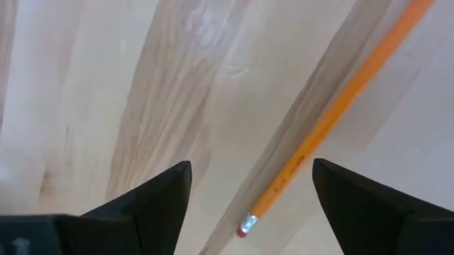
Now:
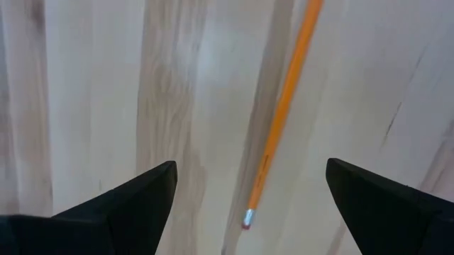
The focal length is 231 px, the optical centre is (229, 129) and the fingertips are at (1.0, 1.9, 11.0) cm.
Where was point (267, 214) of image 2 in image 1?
[273, 226]
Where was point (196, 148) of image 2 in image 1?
[208, 124]
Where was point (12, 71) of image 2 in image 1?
out of view
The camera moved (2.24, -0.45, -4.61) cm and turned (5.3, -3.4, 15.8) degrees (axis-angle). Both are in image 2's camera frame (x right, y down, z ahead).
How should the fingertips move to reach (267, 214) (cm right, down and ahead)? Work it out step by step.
In image 1: (273, 226)
Lens distortion: small
Corrected for the turn = (273, 226) rotated by (-5.3, 3.4, -15.8) degrees = (319, 235)
Parallax in x = 319 - 267 = 52 px
Pixels from centre = 319 - 229 = 90 px
Depth = (focal length · move right - pixels from centre · move ahead) / parallax = (231 · 2.24 - 90 · (-4.61)) / 52 = (517.44 - (-414.9)) / 52 = 932.34 / 52 = 17.9 cm
Right of the camera = (x - centre x) · depth / focal length = (267 - 229) · 17.9 / 231 = 2.9 cm
Down from the camera = (y - centre y) · depth / focal length = (214 - 129) · 17.9 / 231 = 6.6 cm
From the fingertips = (right, down, depth) - fingertips = (2.9, 6.6, 17.9) - (1.0, 1.9, 11.0) = (1.9, 4.7, 6.9) cm
Between the fingers? no
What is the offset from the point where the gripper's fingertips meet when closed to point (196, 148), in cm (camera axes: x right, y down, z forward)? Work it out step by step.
In image 1: (208, 124)
Lens distortion: small
Corrected for the turn = (208, 124) rotated by (-5.3, 3.4, -15.8) degrees = (224, 149)
Parallax in x = 224 - 196 = 28 px
Pixels from centre = 224 - 229 = -5 px
Depth = (focal length · move right - pixels from centre · move ahead) / parallax = (231 · 2.24 - (-5) · (-4.61)) / 28 = (517.44 - 23.05) / 28 = 494.39 / 28 = 17.7 cm
Right of the camera = (x - centre x) · depth / focal length = (196 - 229) · 17.7 / 231 = -2.5 cm
Down from the camera = (y - centre y) · depth / focal length = (148 - 129) · 17.7 / 231 = 1.5 cm
From the fingertips = (right, down, depth) - fingertips = (-2.5, 1.5, 17.7) - (1.0, 1.9, 11.0) = (-3.5, -0.4, 6.7) cm
Between the fingers? no
